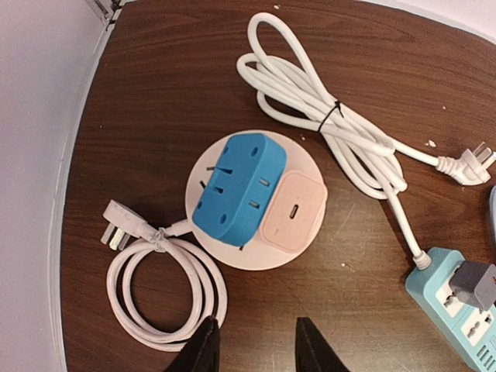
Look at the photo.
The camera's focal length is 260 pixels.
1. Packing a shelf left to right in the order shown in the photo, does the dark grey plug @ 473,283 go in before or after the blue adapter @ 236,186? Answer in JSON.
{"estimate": "after"}
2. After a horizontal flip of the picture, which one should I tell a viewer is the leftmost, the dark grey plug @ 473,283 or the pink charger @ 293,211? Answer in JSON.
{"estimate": "the dark grey plug"}
